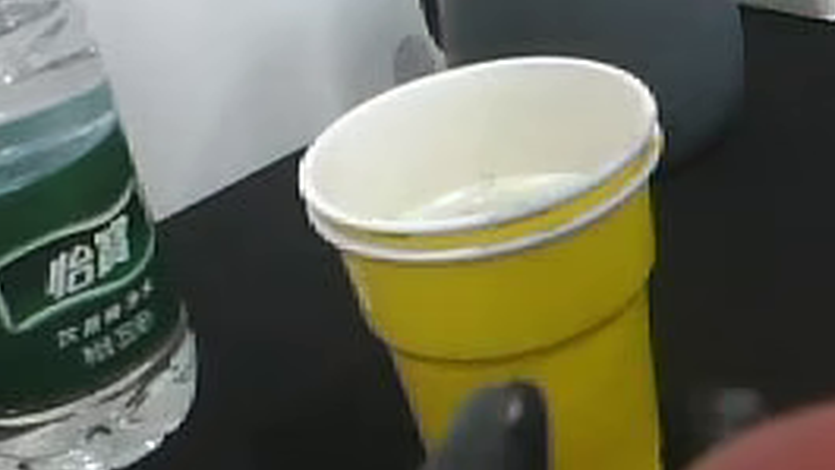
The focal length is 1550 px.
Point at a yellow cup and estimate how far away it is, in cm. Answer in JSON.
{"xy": [493, 175], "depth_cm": 34.3}
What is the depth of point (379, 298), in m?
0.299
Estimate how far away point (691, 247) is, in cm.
41.7
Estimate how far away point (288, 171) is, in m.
0.510
